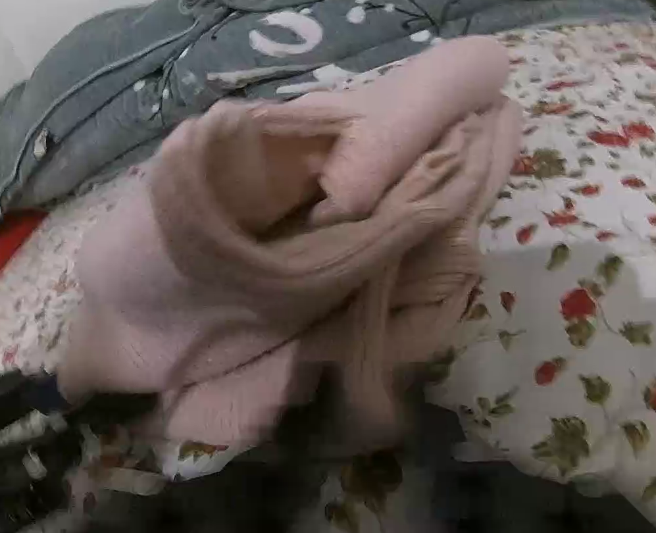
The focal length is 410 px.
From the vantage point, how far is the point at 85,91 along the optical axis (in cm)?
54.7

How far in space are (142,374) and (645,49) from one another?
1.420 ft

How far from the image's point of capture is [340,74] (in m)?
0.451

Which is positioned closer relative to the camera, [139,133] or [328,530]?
[328,530]

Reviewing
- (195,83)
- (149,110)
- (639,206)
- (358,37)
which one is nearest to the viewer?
(639,206)

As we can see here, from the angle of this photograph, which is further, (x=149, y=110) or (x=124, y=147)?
(x=124, y=147)

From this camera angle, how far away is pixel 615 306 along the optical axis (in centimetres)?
10.1

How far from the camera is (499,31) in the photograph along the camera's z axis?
0.362 metres

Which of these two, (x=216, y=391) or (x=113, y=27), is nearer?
(x=216, y=391)

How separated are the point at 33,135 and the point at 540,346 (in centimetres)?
82.7

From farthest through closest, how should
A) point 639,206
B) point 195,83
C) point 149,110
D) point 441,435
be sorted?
point 149,110
point 195,83
point 639,206
point 441,435

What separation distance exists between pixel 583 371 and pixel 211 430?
121 mm

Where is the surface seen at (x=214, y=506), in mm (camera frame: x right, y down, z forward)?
(-24, 48, 70)

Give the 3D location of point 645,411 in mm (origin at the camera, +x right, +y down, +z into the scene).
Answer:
(81, 38, 77)

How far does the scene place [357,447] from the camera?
0.115m

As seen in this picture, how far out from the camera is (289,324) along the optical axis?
122mm

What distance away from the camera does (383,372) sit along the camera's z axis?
116mm

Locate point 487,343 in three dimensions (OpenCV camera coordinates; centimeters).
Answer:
(5.0, 2.4, 12.0)

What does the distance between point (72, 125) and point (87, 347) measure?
2.086 feet

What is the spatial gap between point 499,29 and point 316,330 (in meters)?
0.413

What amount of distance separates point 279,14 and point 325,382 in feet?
1.598

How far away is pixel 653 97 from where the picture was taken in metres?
0.183

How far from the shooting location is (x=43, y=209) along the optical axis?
83.6cm
